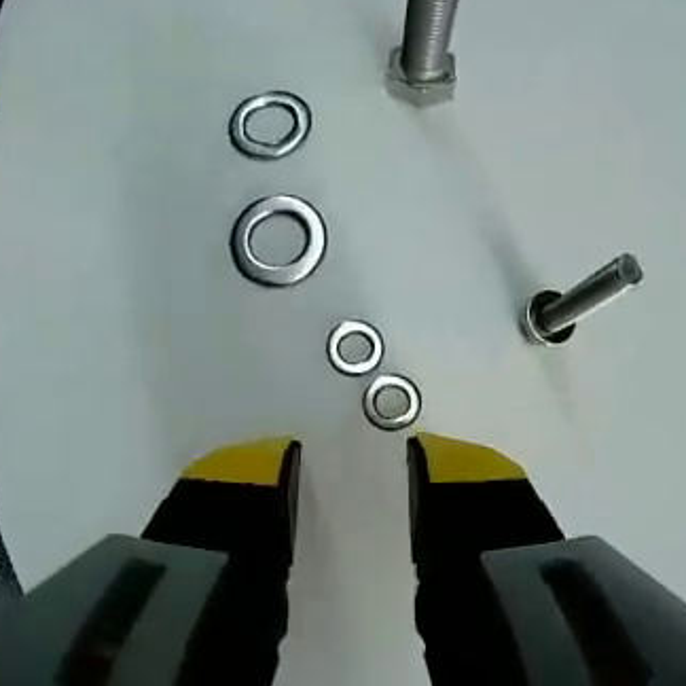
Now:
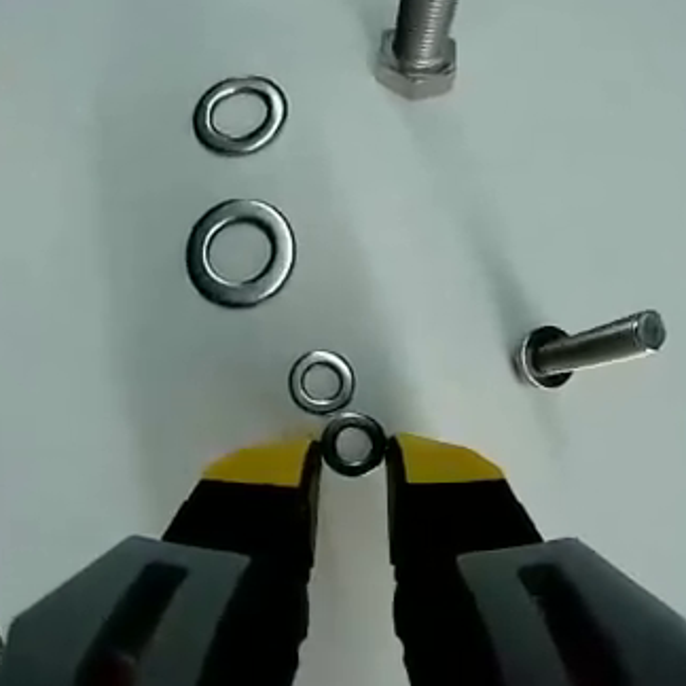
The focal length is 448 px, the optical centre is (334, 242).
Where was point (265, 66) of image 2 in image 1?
[288, 82]
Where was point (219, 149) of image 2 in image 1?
[252, 154]
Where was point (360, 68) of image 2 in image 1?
[371, 81]
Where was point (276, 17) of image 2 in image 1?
[294, 40]
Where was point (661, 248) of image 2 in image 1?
[647, 225]
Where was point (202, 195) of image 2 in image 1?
[240, 194]
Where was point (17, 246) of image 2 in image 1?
[65, 247]
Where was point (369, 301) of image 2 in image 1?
[392, 278]
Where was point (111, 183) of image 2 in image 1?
[154, 187]
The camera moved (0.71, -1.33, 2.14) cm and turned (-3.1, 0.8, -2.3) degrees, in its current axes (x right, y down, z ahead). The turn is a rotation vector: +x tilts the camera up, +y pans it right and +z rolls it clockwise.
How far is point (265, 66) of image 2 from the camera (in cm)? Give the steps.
In image 1: (288, 82)
Lens distortion: too large to triangulate
Depth ≈ 16.8 cm
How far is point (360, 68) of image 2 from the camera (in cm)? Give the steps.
In image 1: (371, 81)
Lens distortion: too large to triangulate
Depth ≈ 16.7 cm
